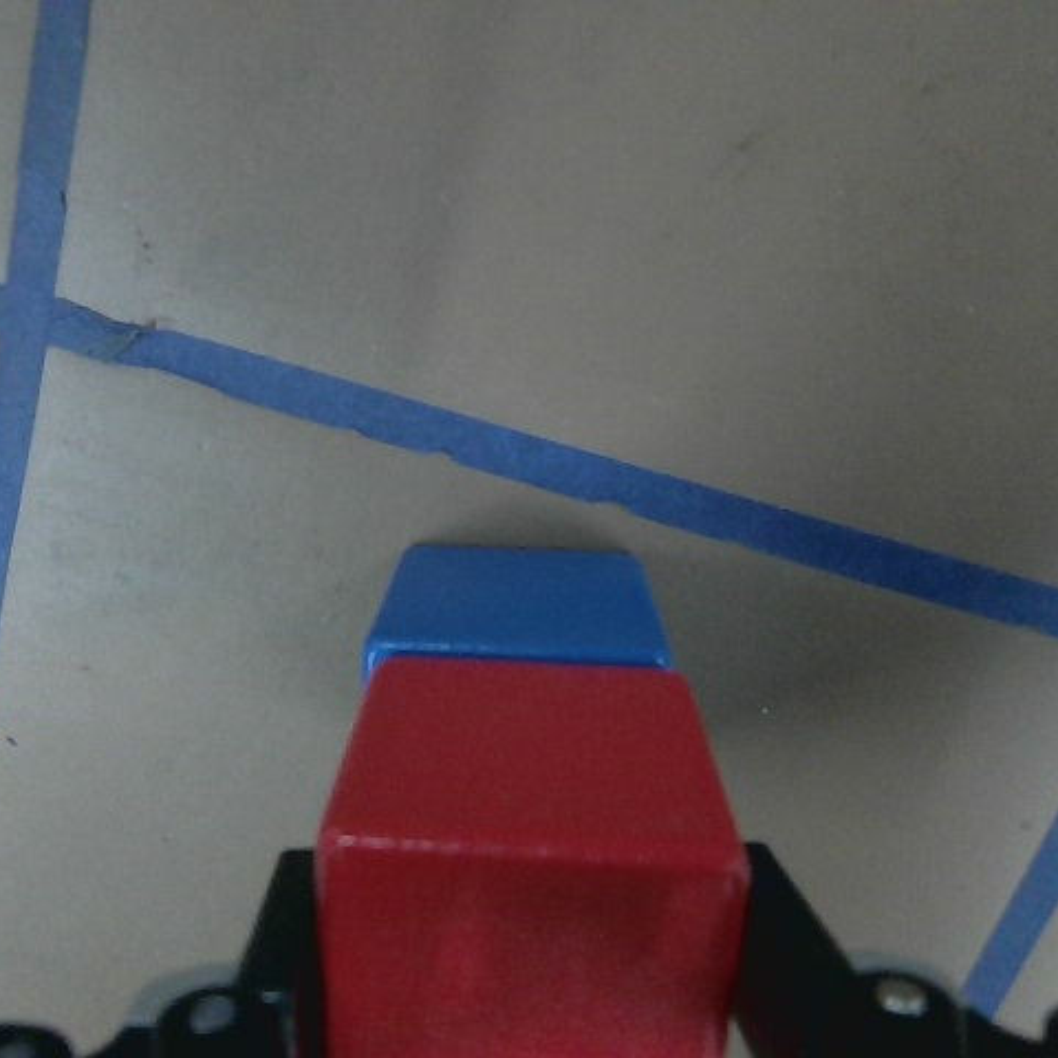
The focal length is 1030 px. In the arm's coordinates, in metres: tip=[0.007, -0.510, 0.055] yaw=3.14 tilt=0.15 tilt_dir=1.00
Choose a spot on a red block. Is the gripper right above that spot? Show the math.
Red block: pixel (536, 871)
Spot straight below the gripper: (520, 898)
Gap right in the picture ≈ 0.002 m
Gap up in the picture ≈ 0.025 m
Picture right, in the arm's axes = (cos(yaw), sin(yaw)) = (cos(3.14), sin(3.14)) = (-1.000, 0.002)
Picture up, in the arm's axes = (-sin(yaw), cos(yaw)) = (-0.002, -1.000)
Move = gap right × picture right + gap up × picture up = 0.002 × (-1.000, 0.002) + 0.025 × (-0.002, -1.000) = (-0.002, -0.025) m
Goal = tip + move = (0.007, -0.510) + (-0.002, -0.025) = (0.005, -0.535) m
Distance to move = √((-0.002)² + (-0.025)²) = 0.025 m
Lined up (within 0.02 m)? 0.025 ≥ 0.02, so no
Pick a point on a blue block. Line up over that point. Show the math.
Blue block: pixel (508, 605)
Spot straight below the gripper: (520, 898)
Gap right in the picture ≈ -0.002 m
Gap up in the picture ≈ 0.038 m
Picture right, in the arm's axes = (cos(yaw), sin(yaw)) = (cos(3.14), sin(3.14)) = (-1.000, 0.002)
Picture up, in the arm's axes = (-sin(yaw), cos(yaw)) = (-0.002, -1.000)
Move = gap right × picture right + gap up × picture up = -0.002 × (-1.000, 0.002) + 0.038 × (-0.002, -1.000) = (0.002, -0.038) m
Goal = tip + move = (0.007, -0.510) + (0.002, -0.038) = (0.009, -0.548) m
Distance to move = √(0.002² + (-0.038)²) = 0.038 m
Lined up to begin with (within 0.02 m)? 0.038 ≥ 0.02, so no
